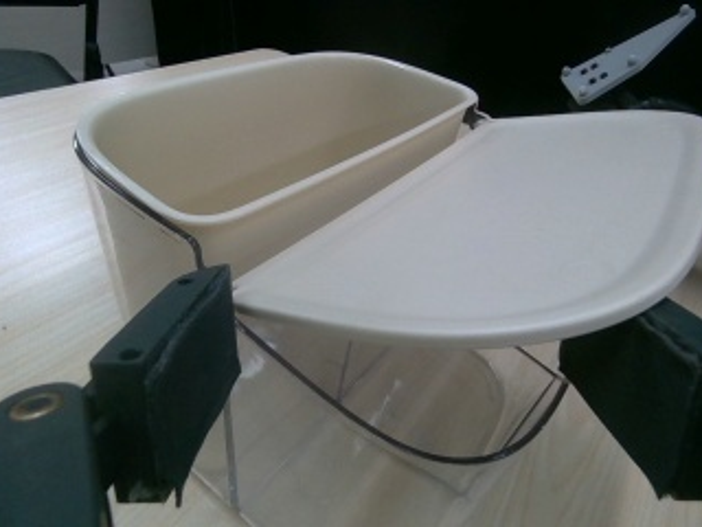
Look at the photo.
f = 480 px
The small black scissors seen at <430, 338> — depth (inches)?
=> not found
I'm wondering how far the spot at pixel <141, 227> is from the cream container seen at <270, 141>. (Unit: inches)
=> 4.1 in
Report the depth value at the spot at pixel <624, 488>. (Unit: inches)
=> 8.9 in
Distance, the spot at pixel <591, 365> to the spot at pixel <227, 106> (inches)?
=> 6.2 in
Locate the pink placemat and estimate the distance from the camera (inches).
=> not in frame
